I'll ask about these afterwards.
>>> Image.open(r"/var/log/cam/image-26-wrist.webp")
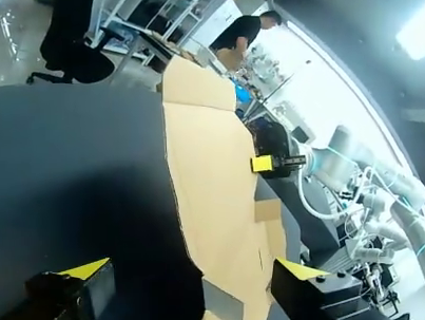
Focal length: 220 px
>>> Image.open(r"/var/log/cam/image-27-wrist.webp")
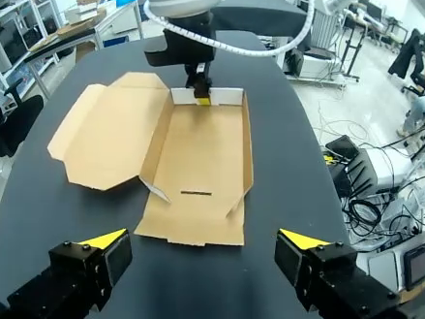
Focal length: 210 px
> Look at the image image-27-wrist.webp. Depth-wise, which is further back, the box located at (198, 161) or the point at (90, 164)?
The box located at (198, 161).
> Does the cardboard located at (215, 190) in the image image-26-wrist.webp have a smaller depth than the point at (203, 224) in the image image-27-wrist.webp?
Yep.
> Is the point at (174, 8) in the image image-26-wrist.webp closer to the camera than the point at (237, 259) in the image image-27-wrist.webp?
Nope.
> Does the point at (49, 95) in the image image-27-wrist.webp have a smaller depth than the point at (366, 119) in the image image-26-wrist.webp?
Yep.
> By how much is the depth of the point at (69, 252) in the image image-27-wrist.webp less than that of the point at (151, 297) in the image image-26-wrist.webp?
0.15 m.
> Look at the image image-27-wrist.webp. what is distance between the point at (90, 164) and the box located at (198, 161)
0.17 m.
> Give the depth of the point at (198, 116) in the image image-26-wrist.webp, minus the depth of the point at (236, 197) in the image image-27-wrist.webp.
-0.06 m.
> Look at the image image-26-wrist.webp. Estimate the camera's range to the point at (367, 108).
3.86 m.
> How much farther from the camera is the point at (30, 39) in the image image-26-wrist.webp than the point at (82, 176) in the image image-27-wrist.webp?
1.40 m.
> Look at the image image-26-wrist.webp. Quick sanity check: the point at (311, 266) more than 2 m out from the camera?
Nope.
